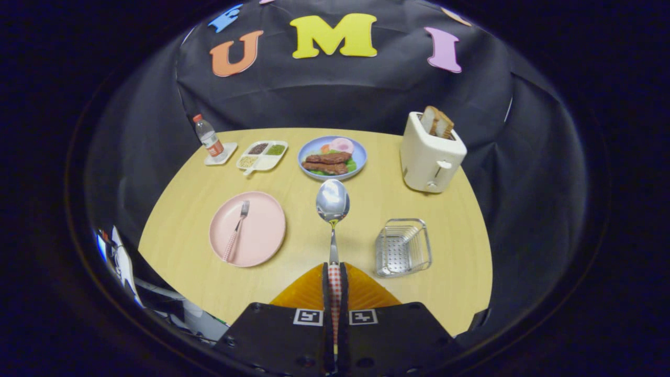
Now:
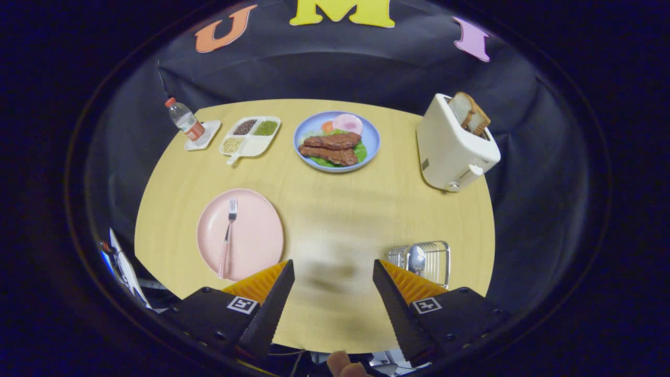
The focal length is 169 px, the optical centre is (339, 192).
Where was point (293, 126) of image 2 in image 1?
[298, 148]
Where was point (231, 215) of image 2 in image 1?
[243, 213]
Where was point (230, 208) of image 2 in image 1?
[242, 207]
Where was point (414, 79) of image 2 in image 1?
[398, 104]
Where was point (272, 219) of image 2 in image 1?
[277, 215]
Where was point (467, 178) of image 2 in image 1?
[442, 176]
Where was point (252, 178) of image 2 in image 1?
[263, 186]
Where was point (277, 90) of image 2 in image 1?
[284, 121]
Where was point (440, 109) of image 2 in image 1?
[411, 122]
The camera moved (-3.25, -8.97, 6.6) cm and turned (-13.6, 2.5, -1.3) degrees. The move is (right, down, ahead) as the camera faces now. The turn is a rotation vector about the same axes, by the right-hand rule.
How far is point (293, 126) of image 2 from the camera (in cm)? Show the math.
Same point in image 1: (298, 148)
Lens distortion: too large to triangulate
Depth by eye ≈ 43.4 cm
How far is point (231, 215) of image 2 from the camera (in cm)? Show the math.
Same point in image 1: (243, 213)
Lens distortion: too large to triangulate
Depth by eye ≈ 30.2 cm
